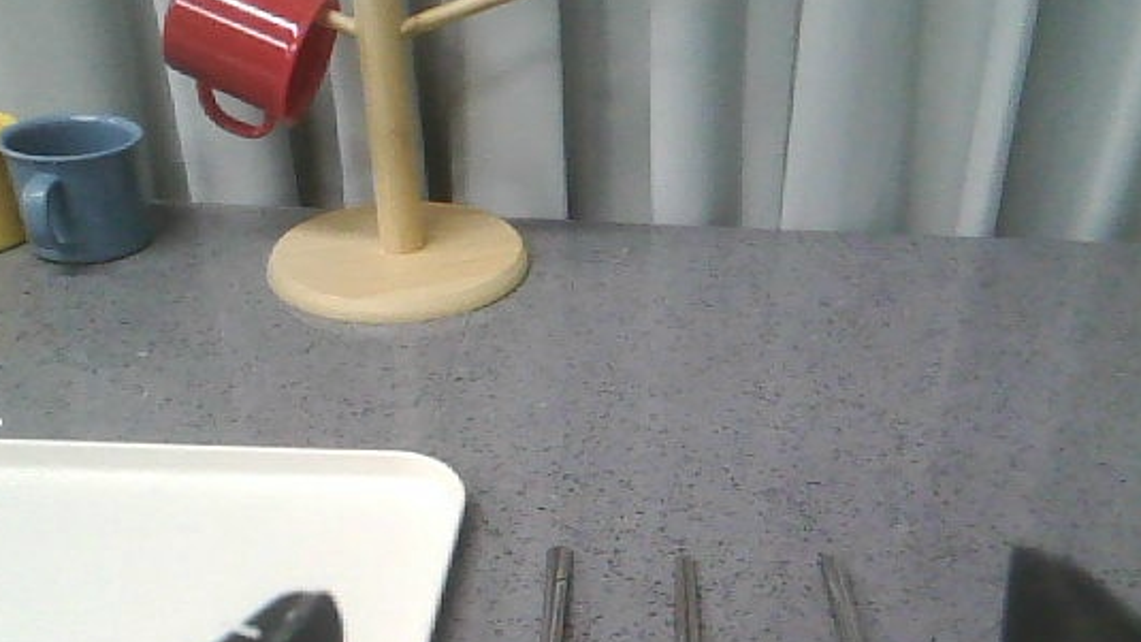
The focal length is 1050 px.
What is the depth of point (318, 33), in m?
0.546
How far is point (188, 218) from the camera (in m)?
0.669
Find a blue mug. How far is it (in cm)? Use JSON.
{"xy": [73, 163], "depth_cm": 57.7}
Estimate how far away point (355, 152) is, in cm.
68.8
